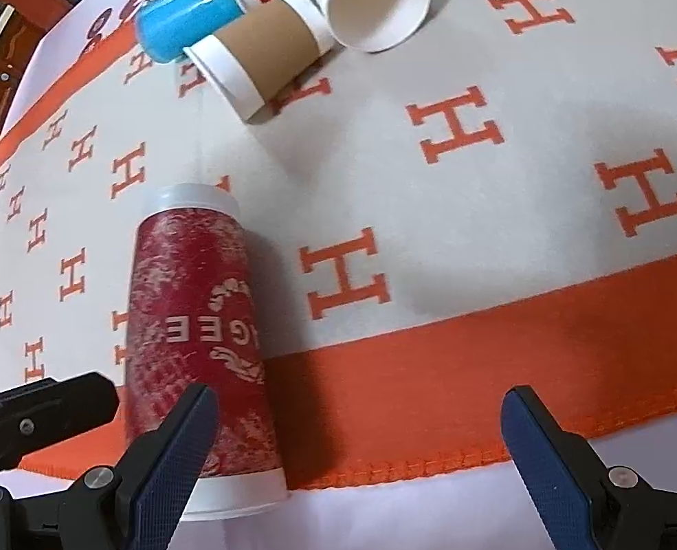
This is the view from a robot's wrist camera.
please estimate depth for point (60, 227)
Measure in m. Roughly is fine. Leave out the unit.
0.37
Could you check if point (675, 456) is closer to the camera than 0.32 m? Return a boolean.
true
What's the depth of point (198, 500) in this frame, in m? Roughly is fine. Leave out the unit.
0.16
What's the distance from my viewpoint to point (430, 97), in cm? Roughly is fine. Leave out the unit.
24
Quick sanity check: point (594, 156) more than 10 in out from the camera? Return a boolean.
false
